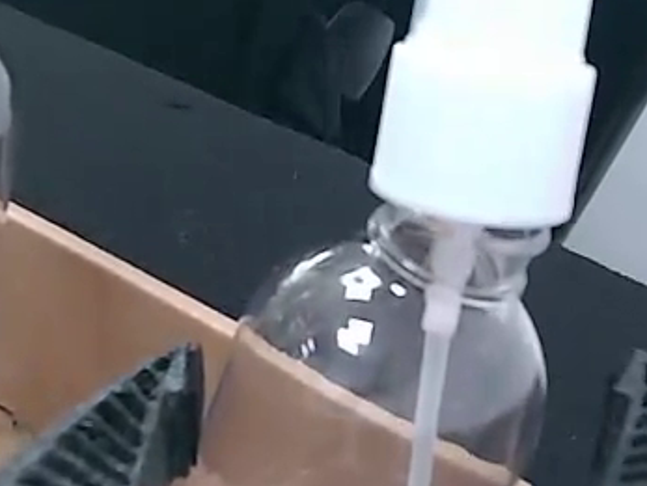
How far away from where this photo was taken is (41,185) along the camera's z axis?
0.256 meters

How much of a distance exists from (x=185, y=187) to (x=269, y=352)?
0.571ft

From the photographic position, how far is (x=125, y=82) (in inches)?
12.52

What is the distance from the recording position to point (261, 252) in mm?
265

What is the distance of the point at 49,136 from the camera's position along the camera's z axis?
277 millimetres

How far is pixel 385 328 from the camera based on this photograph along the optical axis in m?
0.111

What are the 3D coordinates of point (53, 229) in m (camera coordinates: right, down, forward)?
(-0.049, -0.002, 0.153)

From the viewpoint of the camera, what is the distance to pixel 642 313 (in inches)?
11.91

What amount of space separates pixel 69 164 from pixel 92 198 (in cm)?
1.8

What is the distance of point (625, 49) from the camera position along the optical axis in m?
1.333

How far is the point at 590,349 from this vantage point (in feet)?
0.908

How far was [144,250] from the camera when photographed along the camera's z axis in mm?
248

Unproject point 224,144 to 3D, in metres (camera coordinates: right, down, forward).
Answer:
(-0.036, -0.036, 0.306)

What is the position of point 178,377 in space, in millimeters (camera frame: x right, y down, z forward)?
(-19, 18, 112)

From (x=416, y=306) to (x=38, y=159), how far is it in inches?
7.43

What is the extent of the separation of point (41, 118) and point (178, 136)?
0.047 meters

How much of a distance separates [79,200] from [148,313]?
0.113m

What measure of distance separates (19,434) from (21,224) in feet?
0.171
